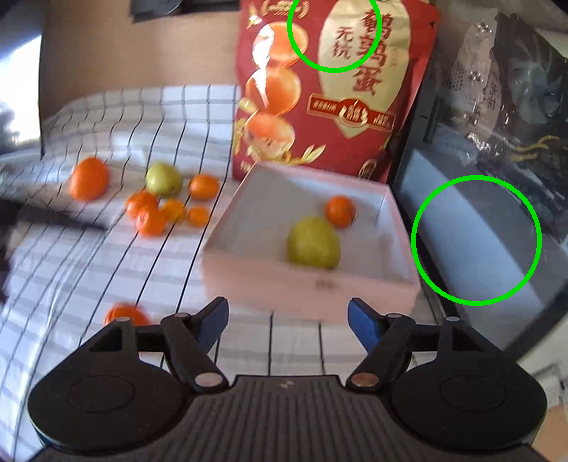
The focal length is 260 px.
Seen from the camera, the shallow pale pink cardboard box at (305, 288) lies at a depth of 22.3 cm.
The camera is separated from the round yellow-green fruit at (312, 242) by 26.7 cm.
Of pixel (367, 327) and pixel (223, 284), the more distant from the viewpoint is pixel (223, 284).
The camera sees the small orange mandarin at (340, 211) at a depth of 35.7 cm.
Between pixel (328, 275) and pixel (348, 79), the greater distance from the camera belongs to pixel (348, 79).
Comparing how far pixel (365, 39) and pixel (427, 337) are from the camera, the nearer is pixel (427, 337).
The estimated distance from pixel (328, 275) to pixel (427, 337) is 14.2 cm.
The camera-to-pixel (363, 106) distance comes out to 30.4 cm.
